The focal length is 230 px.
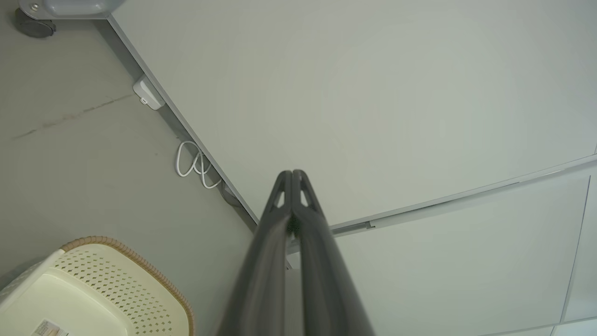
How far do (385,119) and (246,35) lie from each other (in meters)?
0.446

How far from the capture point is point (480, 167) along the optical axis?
2.390 feet

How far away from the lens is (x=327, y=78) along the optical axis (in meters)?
0.623

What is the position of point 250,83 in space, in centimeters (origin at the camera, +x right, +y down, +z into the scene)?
(-13.7, -22.0, 64.5)

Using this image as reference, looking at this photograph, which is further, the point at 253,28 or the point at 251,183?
the point at 251,183

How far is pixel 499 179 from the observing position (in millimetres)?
742

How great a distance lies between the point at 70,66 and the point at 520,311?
6.722ft

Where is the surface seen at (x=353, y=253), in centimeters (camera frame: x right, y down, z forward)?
(23.8, 40.2, 99.3)

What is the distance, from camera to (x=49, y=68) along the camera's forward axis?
46.7 centimetres

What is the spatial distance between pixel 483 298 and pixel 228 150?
136.8cm

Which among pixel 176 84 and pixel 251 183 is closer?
pixel 176 84

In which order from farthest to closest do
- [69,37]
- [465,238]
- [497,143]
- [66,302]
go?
[465,238]
[497,143]
[69,37]
[66,302]

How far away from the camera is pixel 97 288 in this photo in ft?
1.319

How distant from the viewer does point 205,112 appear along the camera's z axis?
0.700 m

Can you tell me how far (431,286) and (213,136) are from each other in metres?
1.168

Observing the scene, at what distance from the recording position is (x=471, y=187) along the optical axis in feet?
2.532

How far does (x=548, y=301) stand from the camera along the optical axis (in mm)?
1043

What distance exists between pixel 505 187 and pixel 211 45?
1.027 m

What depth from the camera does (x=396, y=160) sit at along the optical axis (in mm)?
742

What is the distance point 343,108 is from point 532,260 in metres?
1.053

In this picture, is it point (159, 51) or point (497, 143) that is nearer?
point (159, 51)

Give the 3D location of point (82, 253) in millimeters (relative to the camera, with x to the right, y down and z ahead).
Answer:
(-344, 146, 345)

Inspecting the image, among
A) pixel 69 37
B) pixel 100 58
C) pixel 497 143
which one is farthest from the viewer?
pixel 497 143
